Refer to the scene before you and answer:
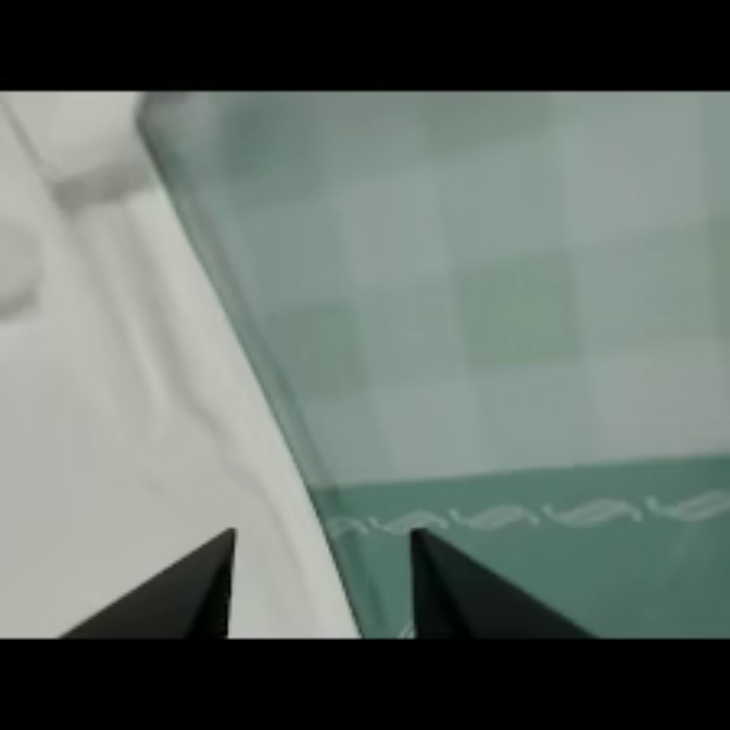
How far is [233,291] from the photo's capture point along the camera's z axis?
0.32 metres

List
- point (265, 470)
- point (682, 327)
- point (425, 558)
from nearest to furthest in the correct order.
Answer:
point (425, 558)
point (682, 327)
point (265, 470)

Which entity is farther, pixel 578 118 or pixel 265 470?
pixel 265 470

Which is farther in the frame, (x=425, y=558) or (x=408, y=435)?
(x=408, y=435)

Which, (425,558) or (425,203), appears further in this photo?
(425,203)

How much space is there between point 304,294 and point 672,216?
0.14m

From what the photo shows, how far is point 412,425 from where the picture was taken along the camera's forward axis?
29.8 centimetres

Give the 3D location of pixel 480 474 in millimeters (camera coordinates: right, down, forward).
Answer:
(64, 27, 291)

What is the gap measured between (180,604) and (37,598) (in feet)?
1.12

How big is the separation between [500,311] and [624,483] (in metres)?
0.08

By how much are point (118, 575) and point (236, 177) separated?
225 millimetres

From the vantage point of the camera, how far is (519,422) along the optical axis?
0.910 feet

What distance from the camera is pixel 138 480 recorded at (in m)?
0.38

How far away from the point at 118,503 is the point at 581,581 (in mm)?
228

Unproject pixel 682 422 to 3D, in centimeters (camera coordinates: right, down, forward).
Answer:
(12.3, 0.6, 25.2)

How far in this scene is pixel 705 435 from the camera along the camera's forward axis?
251 millimetres

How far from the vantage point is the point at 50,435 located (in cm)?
39.2

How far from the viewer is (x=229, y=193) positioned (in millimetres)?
301

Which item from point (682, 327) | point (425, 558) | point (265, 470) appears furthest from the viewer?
point (265, 470)

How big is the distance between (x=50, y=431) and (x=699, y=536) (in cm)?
30.3

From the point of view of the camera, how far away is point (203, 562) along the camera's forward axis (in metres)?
0.17

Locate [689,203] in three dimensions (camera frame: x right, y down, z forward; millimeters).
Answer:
(115, -63, 232)

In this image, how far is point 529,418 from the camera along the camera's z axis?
0.28 meters
